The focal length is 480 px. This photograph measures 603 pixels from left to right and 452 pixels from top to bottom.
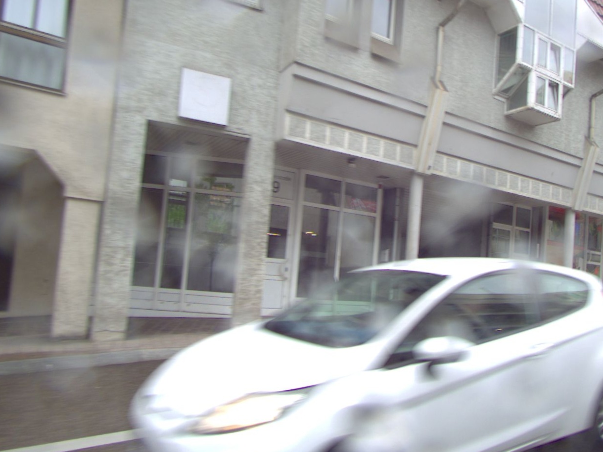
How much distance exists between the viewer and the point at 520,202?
48.2 ft

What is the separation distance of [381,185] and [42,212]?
25.4 ft

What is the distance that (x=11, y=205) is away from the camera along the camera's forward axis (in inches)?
396

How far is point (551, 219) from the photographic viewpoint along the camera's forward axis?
603 inches

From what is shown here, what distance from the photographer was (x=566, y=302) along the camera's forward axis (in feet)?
11.7

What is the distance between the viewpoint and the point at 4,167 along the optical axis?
1010cm

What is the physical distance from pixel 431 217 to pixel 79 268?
388 inches

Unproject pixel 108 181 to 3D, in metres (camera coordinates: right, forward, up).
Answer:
(-3.02, 7.89, 0.66)

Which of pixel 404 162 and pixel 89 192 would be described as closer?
pixel 89 192

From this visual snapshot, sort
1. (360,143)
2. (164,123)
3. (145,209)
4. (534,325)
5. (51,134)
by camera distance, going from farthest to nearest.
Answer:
(145,209) → (360,143) → (164,123) → (51,134) → (534,325)

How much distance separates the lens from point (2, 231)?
999cm

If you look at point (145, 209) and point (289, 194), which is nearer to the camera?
point (289, 194)

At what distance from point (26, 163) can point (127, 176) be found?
3.61 metres

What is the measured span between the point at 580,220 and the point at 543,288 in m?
14.9

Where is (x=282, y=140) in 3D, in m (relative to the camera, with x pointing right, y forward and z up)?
(-0.32, 8.77, 1.47)

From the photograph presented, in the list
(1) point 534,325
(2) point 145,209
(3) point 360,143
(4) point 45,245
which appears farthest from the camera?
(2) point 145,209

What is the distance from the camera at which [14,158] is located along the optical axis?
1012cm

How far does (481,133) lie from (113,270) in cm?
804

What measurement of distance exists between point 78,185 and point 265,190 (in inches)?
117

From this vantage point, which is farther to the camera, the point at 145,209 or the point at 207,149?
the point at 145,209

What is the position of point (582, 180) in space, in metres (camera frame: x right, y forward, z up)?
(7.50, 12.38, 1.18)

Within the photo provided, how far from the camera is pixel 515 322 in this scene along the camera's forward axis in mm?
3630

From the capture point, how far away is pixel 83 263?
798 centimetres
